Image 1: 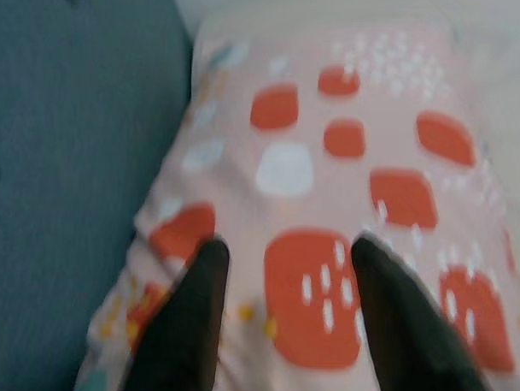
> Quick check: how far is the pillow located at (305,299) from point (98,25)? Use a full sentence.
Going straight from the pillow located at (305,299) to point (98,25) covers 12.9 inches.
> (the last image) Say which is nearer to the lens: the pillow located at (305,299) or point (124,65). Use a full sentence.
When the pillow located at (305,299) and point (124,65) are compared by distance to the camera, the closer is the pillow located at (305,299).
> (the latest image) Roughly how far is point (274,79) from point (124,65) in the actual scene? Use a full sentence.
As the crow flies, point (274,79) to point (124,65) is 6.6 inches.
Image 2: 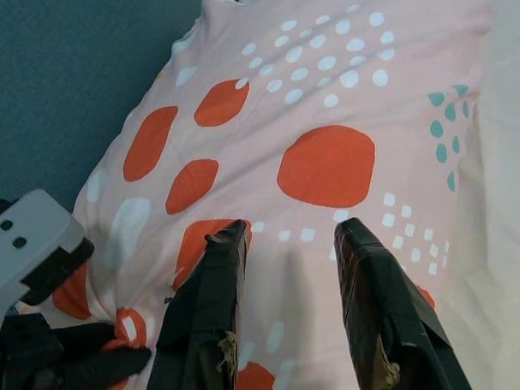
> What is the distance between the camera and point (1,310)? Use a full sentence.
From where the picture was taken, point (1,310) is about 5.5 inches away.
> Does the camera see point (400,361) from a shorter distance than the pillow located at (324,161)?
yes
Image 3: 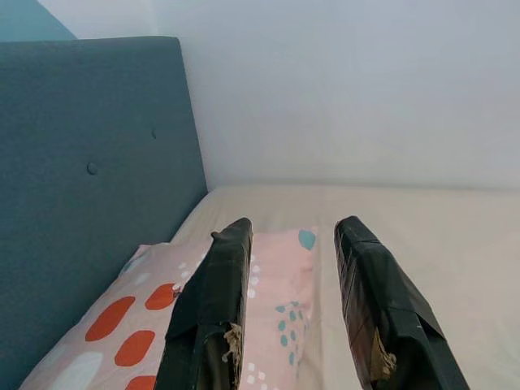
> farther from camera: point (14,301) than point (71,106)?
no
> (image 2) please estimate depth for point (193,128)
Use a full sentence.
Point (193,128) is at a depth of 9.0 inches.
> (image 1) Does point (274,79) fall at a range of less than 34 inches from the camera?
yes
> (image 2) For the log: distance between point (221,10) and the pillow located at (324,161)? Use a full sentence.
The distance separating point (221,10) and the pillow located at (324,161) is roughly 6.9 inches.
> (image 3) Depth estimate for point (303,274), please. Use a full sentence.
Measured from the camera, point (303,274) is 20.3 inches away.
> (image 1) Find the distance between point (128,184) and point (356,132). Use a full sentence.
Taking depth into account, point (128,184) and point (356,132) are 8.3 inches apart.
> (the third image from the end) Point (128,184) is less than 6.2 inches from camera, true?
no
